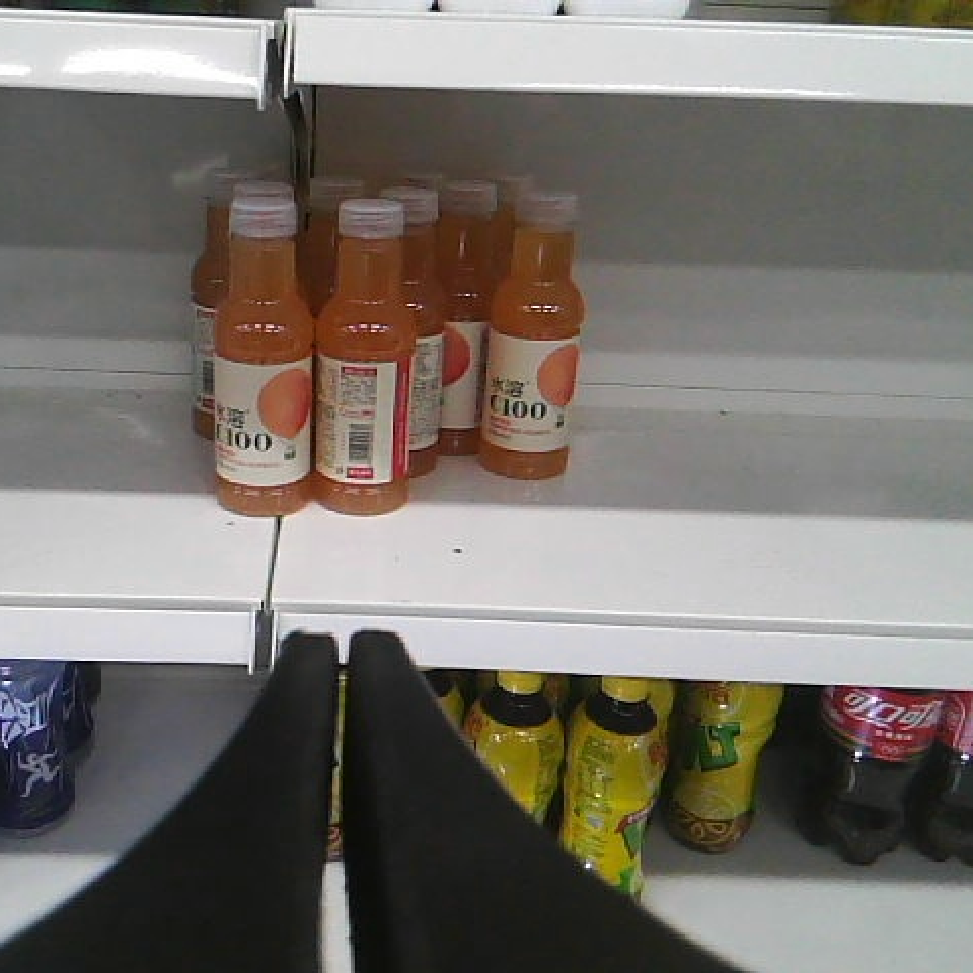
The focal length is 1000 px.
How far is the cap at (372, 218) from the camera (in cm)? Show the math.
Real size ≈ 3.7 cm
Edge pixels: (339, 218), (402, 218)
Apparent size = 402 - 339 = 63 px
Distance from the camera = focal length · real size / apparent size = 1000 · 3.7 / 63 = 58.7 cm
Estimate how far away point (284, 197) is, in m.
0.601
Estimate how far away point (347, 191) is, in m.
0.662
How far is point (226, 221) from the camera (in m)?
0.696
